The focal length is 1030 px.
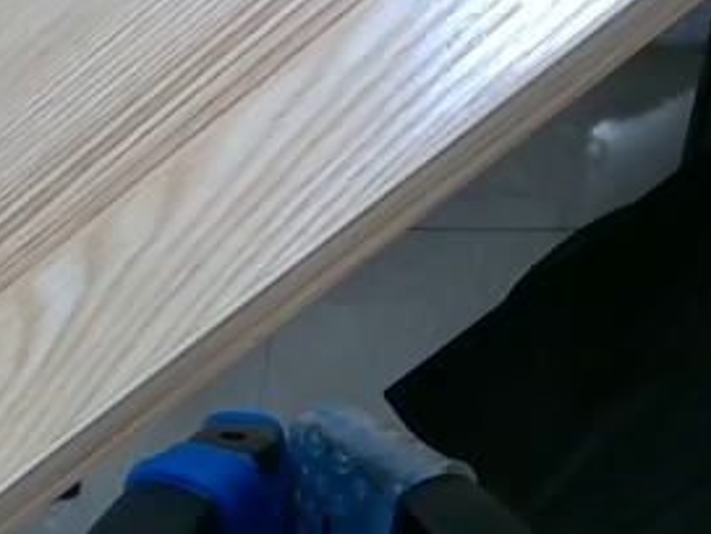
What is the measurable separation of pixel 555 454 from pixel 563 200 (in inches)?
25.61

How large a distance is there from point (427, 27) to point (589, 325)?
0.748ft

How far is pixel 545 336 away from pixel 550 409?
30 millimetres

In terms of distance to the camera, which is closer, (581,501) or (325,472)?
(325,472)

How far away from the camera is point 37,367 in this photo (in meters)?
0.203

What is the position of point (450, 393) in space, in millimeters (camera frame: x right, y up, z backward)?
(38, -52, -424)

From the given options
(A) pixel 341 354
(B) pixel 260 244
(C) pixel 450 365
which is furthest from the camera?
(A) pixel 341 354

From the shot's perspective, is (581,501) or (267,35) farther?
(581,501)

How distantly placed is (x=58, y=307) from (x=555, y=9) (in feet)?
0.364

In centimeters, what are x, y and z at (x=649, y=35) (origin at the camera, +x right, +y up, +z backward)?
(5.3, 4.2, -20.6)

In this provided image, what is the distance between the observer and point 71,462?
0.197m

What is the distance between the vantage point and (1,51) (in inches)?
9.31

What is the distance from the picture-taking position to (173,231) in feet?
0.678

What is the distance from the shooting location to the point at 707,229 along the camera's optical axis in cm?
41.6

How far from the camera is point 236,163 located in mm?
209

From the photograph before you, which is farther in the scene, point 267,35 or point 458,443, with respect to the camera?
point 458,443

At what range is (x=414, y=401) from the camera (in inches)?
16.89

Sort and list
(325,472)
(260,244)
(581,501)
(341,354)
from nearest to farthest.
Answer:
1. (325,472)
2. (260,244)
3. (581,501)
4. (341,354)

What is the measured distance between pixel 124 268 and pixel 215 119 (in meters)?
0.036

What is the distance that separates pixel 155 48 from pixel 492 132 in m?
0.075

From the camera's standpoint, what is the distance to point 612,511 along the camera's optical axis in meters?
0.383

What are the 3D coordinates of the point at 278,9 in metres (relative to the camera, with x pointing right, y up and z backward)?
(-0.016, 0.052, -0.220)

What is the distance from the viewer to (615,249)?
1.385 feet
